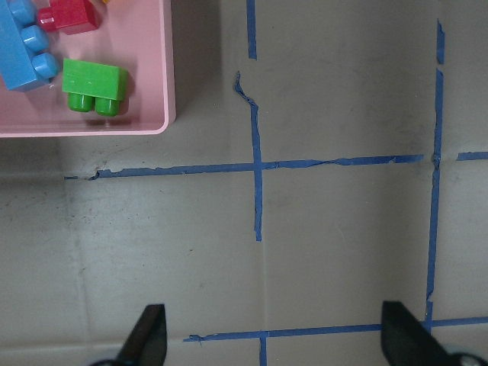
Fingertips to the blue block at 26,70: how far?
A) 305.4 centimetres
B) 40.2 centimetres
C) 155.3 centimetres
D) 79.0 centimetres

B

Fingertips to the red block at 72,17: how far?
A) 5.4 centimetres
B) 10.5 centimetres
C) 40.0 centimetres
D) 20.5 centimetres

C

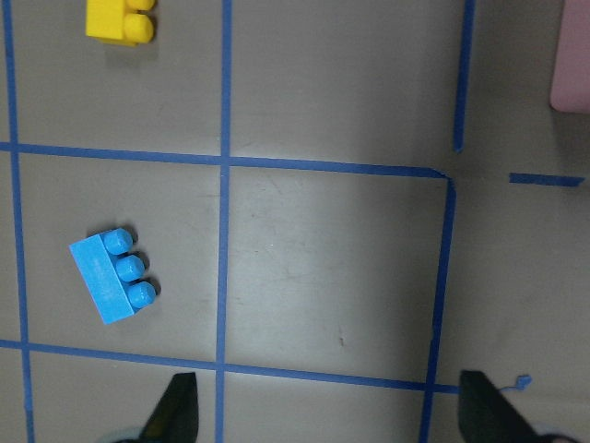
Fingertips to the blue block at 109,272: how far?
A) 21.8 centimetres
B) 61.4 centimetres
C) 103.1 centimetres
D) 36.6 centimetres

D

